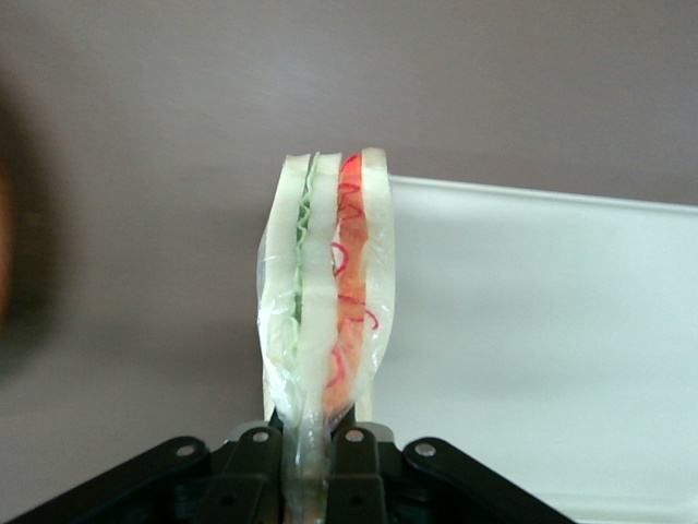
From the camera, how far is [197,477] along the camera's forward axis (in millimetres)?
106

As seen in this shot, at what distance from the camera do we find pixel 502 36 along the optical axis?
0.259 m

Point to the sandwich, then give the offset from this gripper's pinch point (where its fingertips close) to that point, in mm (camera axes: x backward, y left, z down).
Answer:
(326, 307), offset (32, -4, -40)

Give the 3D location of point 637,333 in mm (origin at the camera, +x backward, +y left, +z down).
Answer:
(-320, -217, 50)

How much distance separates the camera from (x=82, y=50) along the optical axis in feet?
0.821

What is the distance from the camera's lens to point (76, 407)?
1.028ft

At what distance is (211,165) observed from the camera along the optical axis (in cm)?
27.1

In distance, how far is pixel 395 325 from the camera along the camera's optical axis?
0.307 m

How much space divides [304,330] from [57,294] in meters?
0.245

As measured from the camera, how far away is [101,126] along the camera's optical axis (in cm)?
26.1

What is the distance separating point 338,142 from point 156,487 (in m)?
0.221

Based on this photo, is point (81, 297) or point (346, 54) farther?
point (81, 297)

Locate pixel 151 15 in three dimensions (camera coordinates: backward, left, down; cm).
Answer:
(-24.7, 11.8, -14.8)

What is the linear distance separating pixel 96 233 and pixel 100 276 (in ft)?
0.099

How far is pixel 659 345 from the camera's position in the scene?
32.4cm

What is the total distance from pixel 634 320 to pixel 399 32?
0.266 meters

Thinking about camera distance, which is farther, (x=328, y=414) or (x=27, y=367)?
(x=27, y=367)

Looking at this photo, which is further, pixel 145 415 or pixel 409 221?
pixel 145 415
